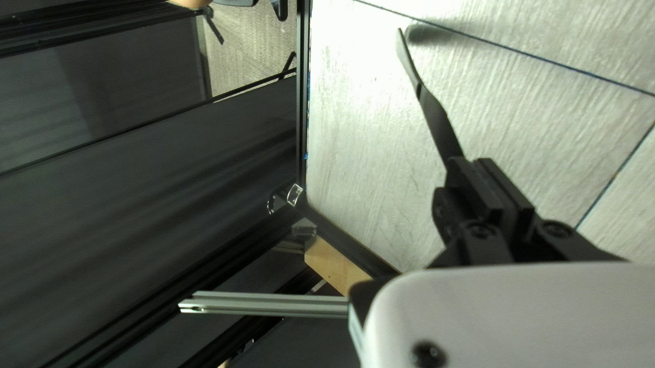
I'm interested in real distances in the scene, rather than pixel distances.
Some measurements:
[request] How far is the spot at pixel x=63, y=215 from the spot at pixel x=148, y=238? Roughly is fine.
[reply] Close to 27 centimetres.
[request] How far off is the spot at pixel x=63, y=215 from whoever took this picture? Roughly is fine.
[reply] Maybe 106 centimetres.
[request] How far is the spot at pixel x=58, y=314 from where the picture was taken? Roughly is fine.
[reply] 85 centimetres, roughly.
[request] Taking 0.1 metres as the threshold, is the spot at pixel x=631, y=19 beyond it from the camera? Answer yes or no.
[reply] yes
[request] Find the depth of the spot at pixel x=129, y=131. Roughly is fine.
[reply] 134 centimetres from the camera.
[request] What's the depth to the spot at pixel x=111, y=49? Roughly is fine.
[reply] Estimated at 195 centimetres.
